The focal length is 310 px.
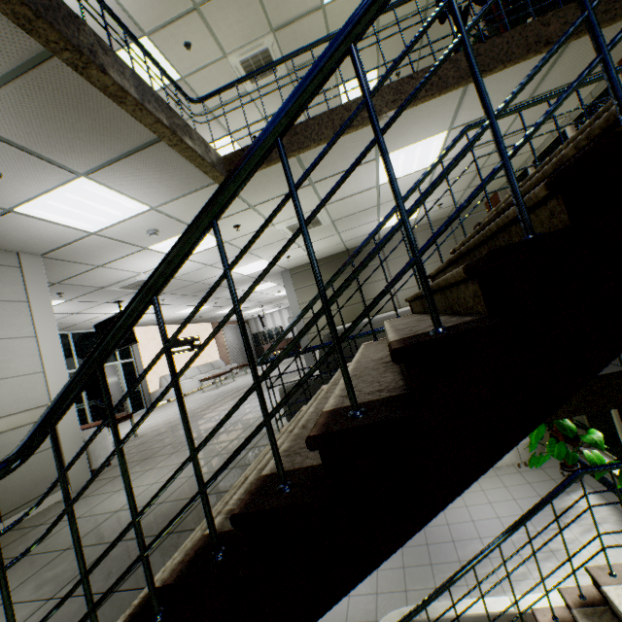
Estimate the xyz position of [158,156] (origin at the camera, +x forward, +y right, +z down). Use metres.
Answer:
(3.17, -1.55, -1.57)

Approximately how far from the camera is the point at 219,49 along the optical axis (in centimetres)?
591

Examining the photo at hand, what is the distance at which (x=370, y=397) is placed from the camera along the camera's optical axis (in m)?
1.09

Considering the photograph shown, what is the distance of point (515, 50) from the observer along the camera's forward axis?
10.1 feet

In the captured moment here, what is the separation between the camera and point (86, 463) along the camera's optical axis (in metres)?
4.30

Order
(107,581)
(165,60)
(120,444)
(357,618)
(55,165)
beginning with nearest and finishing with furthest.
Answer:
(120,444), (107,581), (55,165), (357,618), (165,60)

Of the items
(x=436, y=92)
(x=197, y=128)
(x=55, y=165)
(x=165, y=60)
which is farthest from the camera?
(x=197, y=128)

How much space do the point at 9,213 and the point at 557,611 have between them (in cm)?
694

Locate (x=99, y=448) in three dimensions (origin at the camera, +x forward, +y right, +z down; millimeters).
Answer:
(4562, -3101, 2017)

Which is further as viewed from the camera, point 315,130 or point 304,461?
point 315,130

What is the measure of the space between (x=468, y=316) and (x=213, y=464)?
3470 millimetres

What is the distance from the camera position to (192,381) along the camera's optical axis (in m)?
13.6

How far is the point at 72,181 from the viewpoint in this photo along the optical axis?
3.19 m

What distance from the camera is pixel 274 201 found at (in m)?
4.91

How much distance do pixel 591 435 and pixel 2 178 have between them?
978cm

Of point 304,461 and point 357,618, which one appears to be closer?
point 304,461

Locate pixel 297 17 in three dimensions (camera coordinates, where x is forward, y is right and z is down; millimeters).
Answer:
(5727, -242, -5413)

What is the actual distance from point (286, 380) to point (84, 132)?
7484 mm

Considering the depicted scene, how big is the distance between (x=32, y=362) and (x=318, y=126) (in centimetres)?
466

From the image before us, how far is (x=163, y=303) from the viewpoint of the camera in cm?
983

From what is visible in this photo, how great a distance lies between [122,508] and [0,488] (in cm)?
160

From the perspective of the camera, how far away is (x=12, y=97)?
85.4 inches

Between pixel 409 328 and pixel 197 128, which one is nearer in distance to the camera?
pixel 409 328
